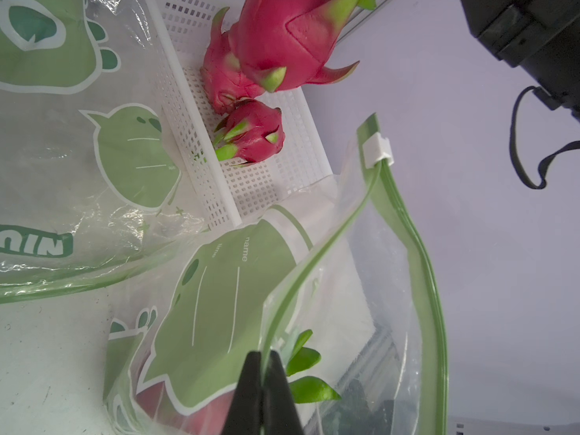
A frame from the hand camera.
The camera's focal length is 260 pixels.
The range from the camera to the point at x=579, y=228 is 52.0cm.
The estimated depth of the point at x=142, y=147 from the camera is 24.9cm.
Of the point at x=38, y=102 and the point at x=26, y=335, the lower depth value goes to the point at x=38, y=102.
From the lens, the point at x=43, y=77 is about 19.1cm away.
